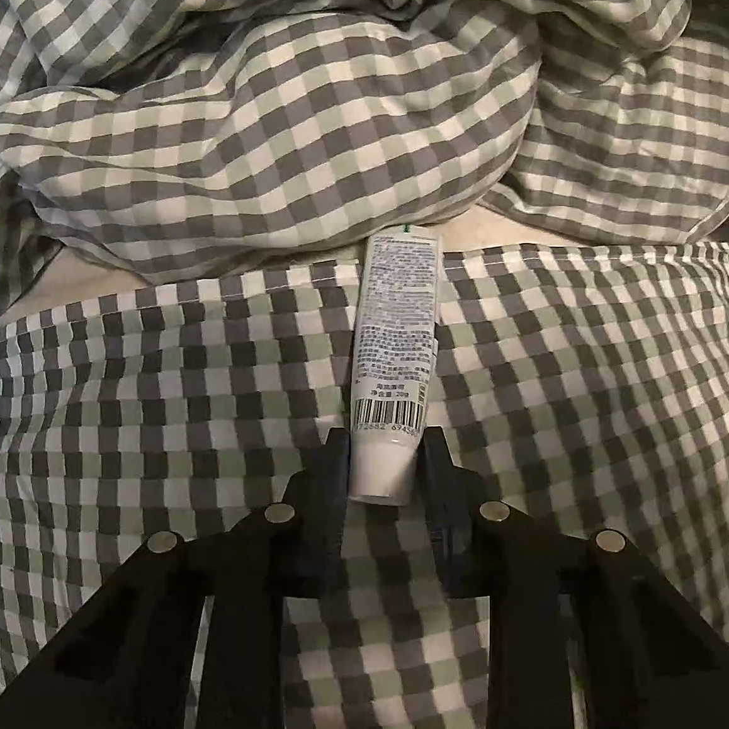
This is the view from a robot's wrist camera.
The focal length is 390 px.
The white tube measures 2.6 cm across.
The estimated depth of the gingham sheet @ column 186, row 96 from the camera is 12.1 cm.
